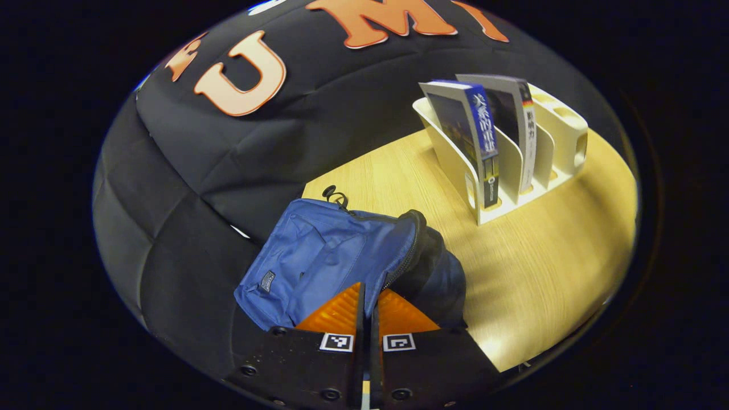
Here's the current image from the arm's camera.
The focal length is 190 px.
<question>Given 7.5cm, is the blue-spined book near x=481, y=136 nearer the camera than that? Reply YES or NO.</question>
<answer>NO</answer>
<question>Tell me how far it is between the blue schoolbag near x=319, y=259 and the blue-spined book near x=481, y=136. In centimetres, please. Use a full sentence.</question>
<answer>distance from the blue schoolbag near x=319, y=259 to the blue-spined book near x=481, y=136 is roughly 32.2cm</answer>
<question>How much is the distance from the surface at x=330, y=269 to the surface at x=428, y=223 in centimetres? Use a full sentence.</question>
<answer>The real-world distance between the surface at x=330, y=269 and the surface at x=428, y=223 is approximately 19.9cm.</answer>
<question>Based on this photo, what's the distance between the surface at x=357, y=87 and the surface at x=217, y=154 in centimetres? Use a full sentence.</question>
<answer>The segment joining the surface at x=357, y=87 and the surface at x=217, y=154 has a length of 54.2cm.</answer>
